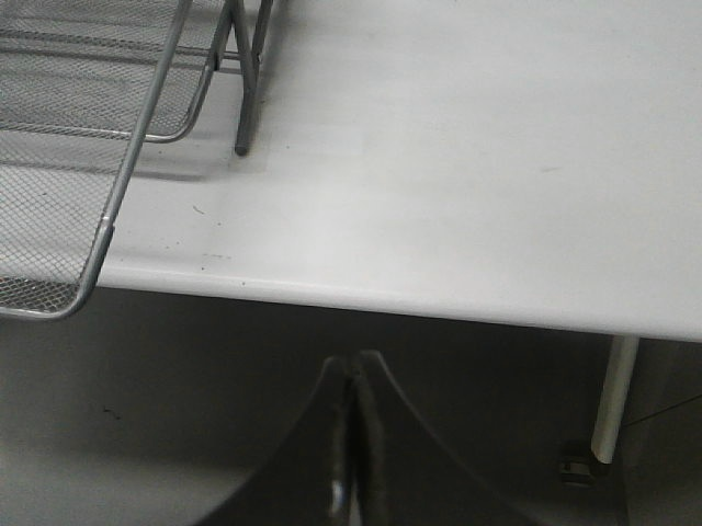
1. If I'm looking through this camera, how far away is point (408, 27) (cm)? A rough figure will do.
49 cm.
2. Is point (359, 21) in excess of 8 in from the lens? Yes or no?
Yes
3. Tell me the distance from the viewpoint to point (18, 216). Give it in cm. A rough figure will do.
Its depth is about 40 cm.
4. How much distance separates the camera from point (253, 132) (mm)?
Its depth is about 435 mm.
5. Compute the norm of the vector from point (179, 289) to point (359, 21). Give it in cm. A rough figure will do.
Around 29 cm, point to point.
